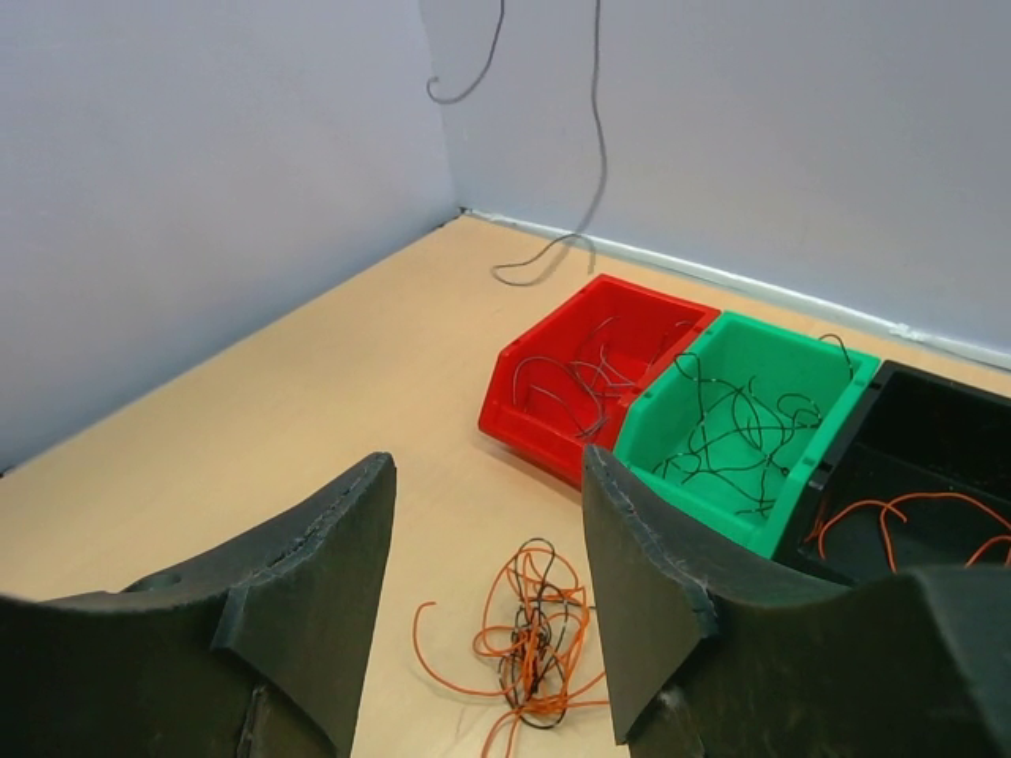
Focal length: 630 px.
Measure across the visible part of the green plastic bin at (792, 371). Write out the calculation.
Physical span ≈ 11.8 cm
Edges: (667, 371), (821, 458)
Span in pixels = √((821 − 667)² + (458 − 371)²) = 177 px
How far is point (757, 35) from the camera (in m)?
0.55
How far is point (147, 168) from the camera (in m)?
0.63
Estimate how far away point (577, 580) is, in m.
0.42
